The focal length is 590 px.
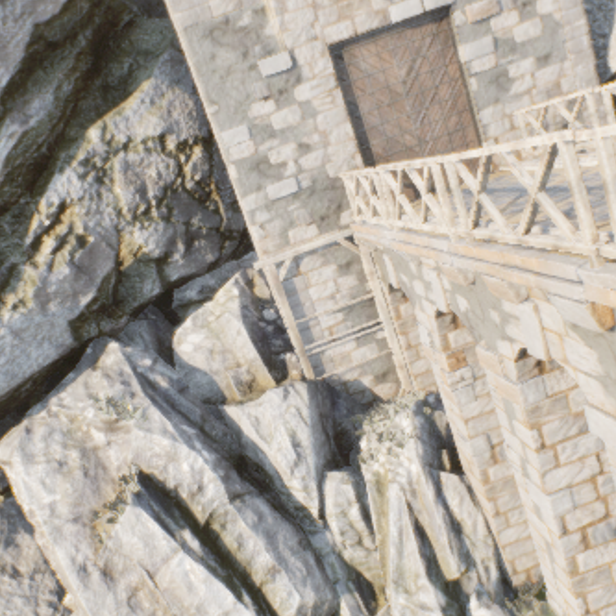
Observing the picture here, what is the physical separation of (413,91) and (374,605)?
463 inches

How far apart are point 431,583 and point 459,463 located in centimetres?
275

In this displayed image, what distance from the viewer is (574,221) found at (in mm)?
7376

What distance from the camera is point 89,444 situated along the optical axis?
13402 mm

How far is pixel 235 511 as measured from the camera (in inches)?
497

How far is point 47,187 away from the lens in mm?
13555

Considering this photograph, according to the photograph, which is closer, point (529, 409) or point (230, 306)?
point (529, 409)

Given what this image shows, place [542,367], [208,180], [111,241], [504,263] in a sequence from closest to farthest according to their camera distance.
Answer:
[504,263]
[542,367]
[111,241]
[208,180]

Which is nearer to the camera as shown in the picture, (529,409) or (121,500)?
(529,409)

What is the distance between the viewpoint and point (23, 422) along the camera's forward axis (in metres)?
13.6

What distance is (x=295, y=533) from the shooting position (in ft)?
42.3

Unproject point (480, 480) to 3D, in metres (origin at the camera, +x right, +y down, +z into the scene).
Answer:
(3.50, 3.56, 12.22)

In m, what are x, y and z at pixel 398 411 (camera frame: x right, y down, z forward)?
(2.12, 2.48, 14.04)

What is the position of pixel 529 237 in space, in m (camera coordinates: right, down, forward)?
(2.24, -0.70, 6.15)

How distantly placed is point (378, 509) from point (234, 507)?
3.30 meters

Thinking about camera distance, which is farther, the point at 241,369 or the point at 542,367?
the point at 241,369

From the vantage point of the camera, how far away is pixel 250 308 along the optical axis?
15559mm

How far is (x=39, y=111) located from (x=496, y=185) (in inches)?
405

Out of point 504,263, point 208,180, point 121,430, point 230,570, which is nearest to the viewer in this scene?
point 504,263

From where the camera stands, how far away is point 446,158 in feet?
24.4

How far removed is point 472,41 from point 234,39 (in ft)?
18.1

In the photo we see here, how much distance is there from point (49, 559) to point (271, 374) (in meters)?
6.55

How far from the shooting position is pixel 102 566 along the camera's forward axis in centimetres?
1240
